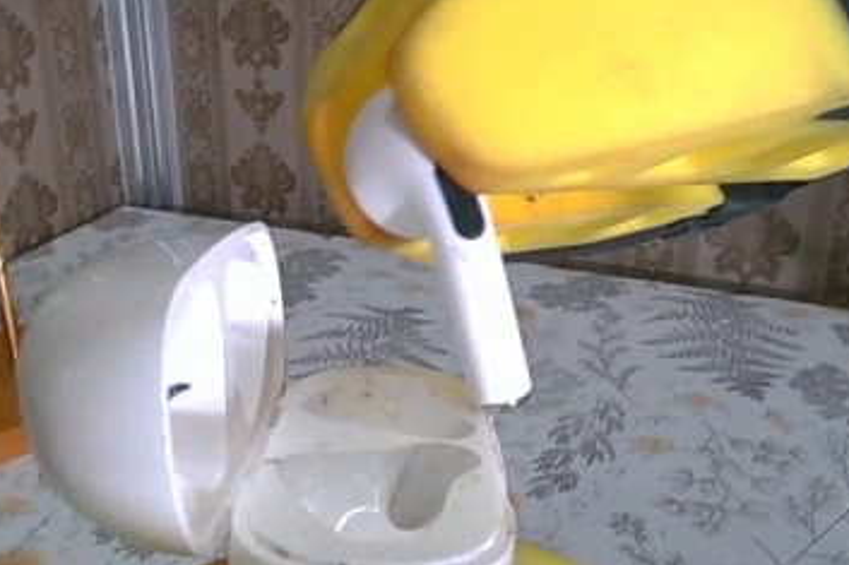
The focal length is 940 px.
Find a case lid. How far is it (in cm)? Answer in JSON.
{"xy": [150, 357], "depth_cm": 6.3}
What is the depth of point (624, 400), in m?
0.54
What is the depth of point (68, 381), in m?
0.07
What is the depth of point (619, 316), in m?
0.64
